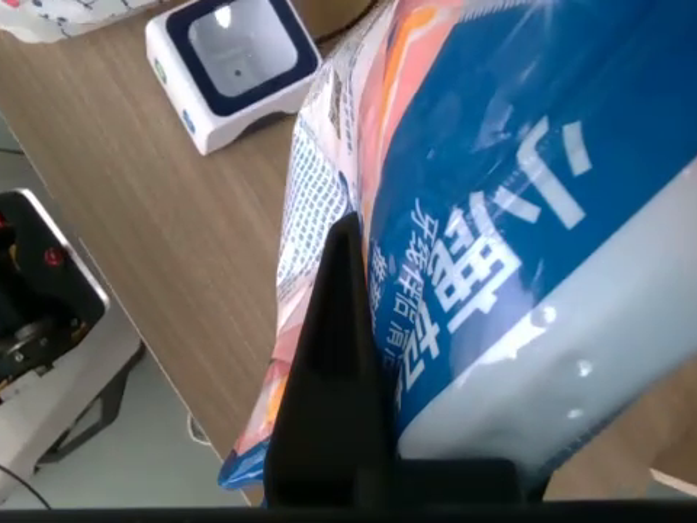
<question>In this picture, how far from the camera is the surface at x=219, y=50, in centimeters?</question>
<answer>around 34.2 cm</answer>
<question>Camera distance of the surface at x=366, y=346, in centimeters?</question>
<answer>around 7.7 cm</answer>
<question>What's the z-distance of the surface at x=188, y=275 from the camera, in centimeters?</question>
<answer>around 38.1 cm</answer>
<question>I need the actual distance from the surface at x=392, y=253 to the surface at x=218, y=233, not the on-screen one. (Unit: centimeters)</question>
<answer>around 33.7 cm</answer>
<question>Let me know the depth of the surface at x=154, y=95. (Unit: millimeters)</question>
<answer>around 384 mm</answer>
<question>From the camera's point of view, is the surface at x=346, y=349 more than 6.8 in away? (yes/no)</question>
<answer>no</answer>
